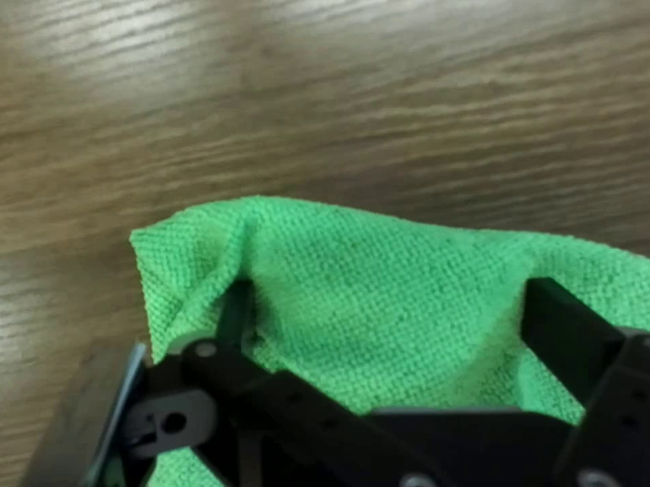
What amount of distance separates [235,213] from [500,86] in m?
0.091

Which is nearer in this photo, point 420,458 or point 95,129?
point 420,458

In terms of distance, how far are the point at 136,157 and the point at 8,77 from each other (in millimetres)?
48

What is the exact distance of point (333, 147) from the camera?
0.162m

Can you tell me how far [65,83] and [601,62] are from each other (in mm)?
170

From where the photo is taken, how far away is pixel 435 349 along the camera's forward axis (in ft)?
0.505

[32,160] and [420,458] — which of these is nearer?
[420,458]

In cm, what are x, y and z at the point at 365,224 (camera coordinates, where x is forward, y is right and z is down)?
(15.1, 1.2, -0.6)

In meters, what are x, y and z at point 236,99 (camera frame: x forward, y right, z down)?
(0.159, -0.029, -0.047)

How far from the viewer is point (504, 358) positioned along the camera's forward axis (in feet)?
0.518

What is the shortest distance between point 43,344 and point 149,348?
1.56 inches

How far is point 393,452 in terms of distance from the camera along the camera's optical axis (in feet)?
0.246

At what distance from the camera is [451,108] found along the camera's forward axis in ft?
0.523

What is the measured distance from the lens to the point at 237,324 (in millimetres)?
127

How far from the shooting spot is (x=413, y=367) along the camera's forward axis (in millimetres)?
154

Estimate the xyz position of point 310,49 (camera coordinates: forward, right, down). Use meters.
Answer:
(0.156, -0.005, -0.061)

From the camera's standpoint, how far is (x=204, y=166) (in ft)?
0.539

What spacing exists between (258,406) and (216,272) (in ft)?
0.228

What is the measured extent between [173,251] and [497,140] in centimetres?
10.9

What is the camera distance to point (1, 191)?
0.548ft

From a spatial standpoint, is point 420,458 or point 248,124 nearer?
point 420,458
